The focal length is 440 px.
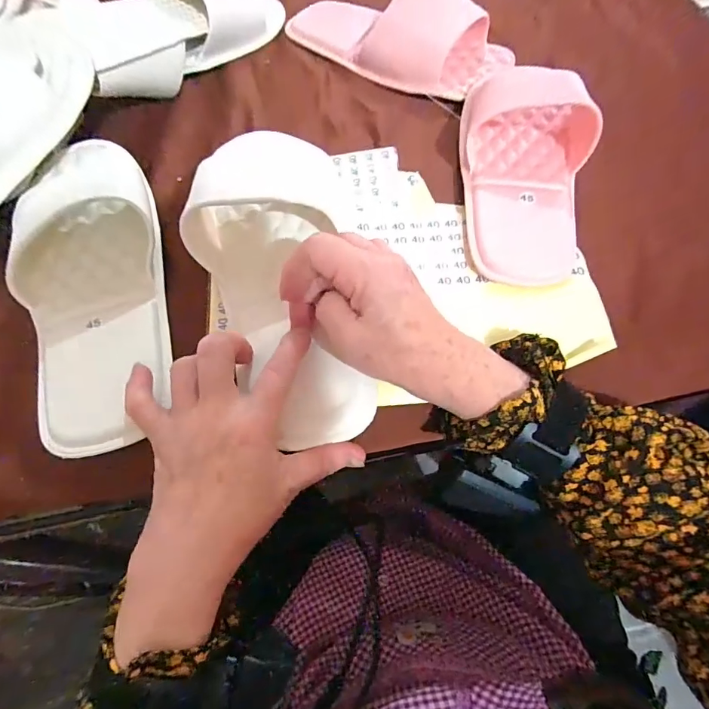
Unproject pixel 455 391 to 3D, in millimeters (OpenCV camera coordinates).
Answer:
(57, 23, 250)

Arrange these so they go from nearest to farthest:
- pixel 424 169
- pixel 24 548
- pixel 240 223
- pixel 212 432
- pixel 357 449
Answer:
pixel 212 432
pixel 357 449
pixel 240 223
pixel 424 169
pixel 24 548

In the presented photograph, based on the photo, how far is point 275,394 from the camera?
25.5 cm

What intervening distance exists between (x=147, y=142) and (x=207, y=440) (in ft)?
1.03

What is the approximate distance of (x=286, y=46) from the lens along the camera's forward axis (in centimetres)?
49.0

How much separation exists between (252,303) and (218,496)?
15.3 centimetres

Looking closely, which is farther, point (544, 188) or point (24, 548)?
point (24, 548)

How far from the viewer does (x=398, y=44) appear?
0.43m

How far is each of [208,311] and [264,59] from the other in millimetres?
308

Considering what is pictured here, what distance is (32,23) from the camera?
0.42m

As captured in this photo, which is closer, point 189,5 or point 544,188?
point 544,188

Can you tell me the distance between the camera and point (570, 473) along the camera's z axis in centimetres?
25.1

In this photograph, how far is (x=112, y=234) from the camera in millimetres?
359

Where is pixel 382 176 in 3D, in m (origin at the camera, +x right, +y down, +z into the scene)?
(0.022, -0.147, 0.391)

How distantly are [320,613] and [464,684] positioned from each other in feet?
0.57

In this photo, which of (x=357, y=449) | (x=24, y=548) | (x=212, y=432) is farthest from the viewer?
(x=24, y=548)

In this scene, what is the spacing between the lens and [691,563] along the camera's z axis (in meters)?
0.23

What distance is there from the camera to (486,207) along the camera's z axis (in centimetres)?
35.4

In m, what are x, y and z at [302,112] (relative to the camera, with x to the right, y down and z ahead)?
(-0.051, -0.225, 0.443)

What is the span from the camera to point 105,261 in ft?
1.14

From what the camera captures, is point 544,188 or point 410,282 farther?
point 544,188

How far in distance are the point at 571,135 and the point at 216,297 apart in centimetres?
32.7
